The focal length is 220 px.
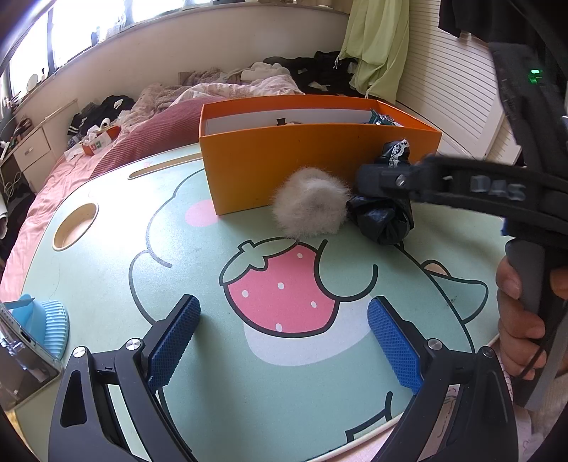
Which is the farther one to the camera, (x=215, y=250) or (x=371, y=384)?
(x=215, y=250)

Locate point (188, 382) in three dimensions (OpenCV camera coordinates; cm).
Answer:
(-4.8, 7.3, 8.6)

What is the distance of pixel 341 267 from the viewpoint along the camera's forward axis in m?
0.137

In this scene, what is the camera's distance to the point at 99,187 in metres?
0.212

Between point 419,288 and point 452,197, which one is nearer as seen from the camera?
point 452,197

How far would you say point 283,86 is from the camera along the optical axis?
0.591m

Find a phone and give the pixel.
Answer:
(21, 370)

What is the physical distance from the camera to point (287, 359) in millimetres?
98

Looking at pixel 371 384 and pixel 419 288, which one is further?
pixel 419 288

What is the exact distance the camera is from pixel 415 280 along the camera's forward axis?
12.9 centimetres

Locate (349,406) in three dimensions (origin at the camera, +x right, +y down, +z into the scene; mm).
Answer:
(32, 81, 79)

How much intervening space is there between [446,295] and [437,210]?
0.105 metres

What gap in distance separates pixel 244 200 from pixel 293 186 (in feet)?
0.148

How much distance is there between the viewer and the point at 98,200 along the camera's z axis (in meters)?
0.191

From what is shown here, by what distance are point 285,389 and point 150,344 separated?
6.5 cm

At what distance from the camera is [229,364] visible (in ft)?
0.310

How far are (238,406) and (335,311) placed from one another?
73 mm

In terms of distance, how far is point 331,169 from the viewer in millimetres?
164
